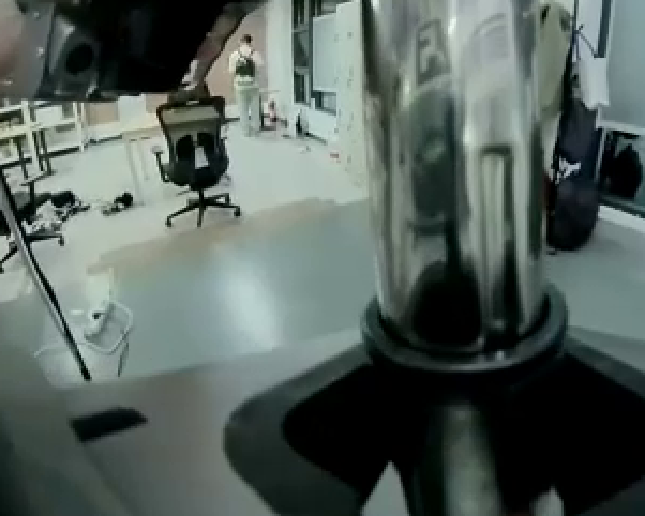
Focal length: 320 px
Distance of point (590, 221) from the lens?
roughly 135.9 centimetres
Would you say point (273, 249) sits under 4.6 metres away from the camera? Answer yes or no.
yes
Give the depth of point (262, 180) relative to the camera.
roughly 370.6 centimetres
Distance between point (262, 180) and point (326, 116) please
roughly 213.3 centimetres
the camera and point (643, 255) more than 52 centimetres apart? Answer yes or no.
yes
